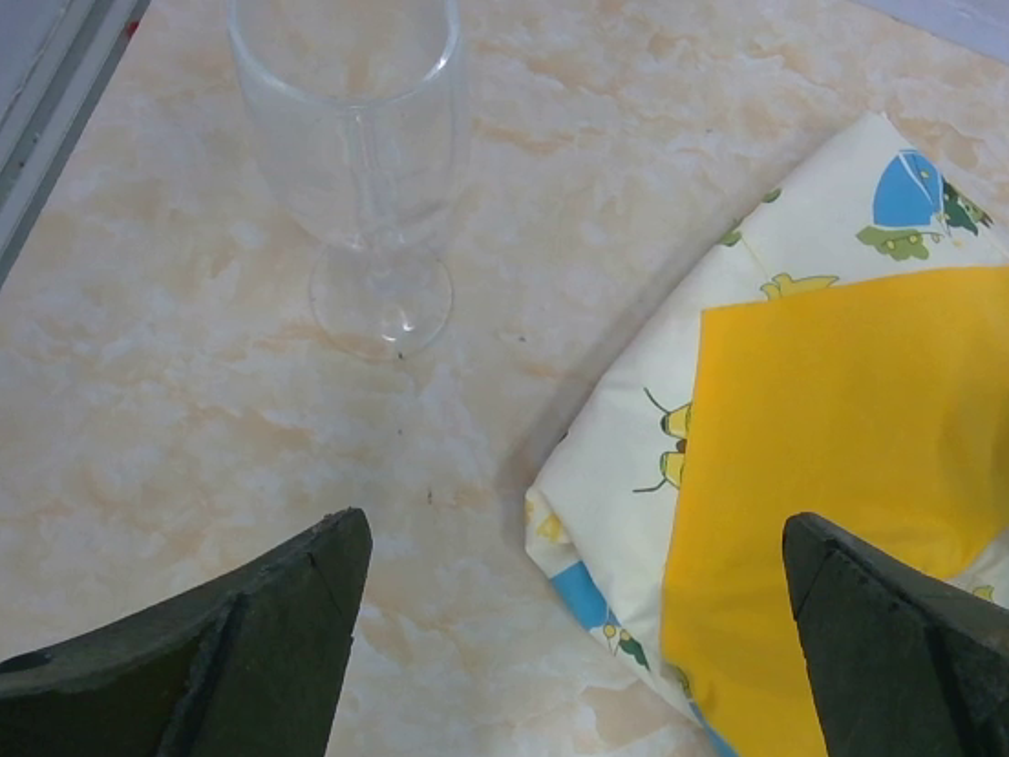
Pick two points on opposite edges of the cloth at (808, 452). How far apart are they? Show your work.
Actual size ≈ 15.4 cm
Endpoints: (698, 371), (965, 567)
Apparent size = √((965 − 698)² + (567 − 371)²) = 331 px
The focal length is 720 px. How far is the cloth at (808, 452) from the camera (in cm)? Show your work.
Distance from the camera = focal length × actual size / apparent size = 720 × 15.4 / 331 = 33.5 cm
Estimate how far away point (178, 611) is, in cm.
9.4
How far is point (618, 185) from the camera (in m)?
0.39
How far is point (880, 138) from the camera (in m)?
0.38
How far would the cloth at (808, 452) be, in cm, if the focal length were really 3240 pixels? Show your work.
Distance from the camera = focal length × actual size / apparent size = 3240 × 15.4 / 331 = 150.7 cm
